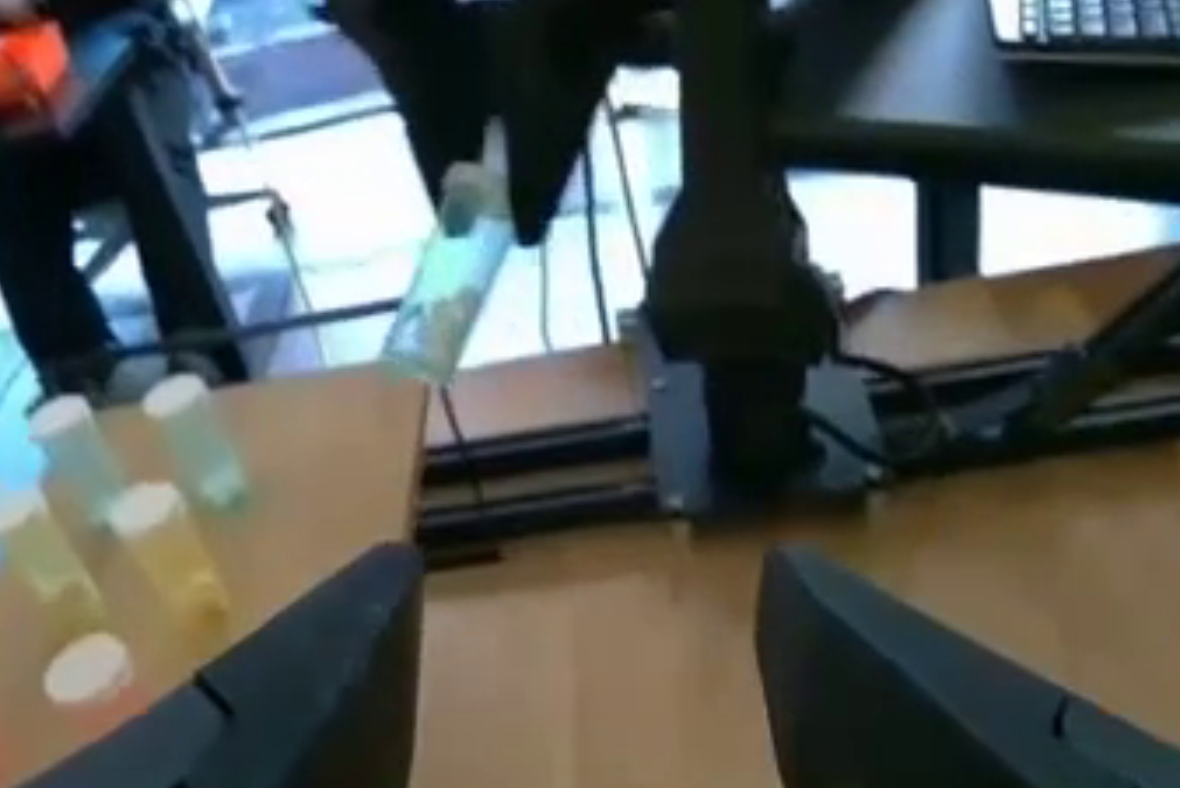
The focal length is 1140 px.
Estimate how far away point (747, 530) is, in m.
0.629
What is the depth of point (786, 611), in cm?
9.7
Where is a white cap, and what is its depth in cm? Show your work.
Location: (89, 670)
Edges: (45, 677), (130, 659)
Size in the image = √((130 - 45)² + (677 - 659)²) = 87 px
Real size ≈ 2.9 cm
Distance from the camera = focal length · real size / size in the image = 1140 · 2.9 / 87 = 38.0 cm
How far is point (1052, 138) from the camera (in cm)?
73.4
